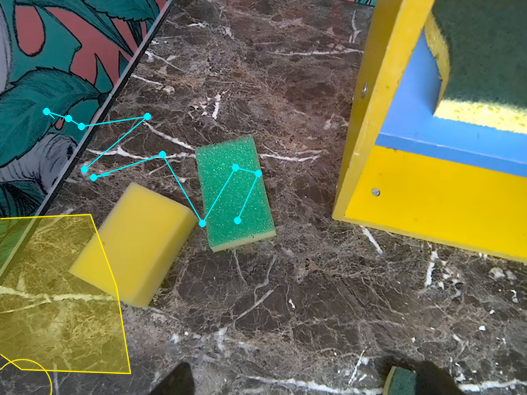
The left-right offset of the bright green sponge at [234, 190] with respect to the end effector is 7 cm to the left.
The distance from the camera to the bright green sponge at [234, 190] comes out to 30 cm.
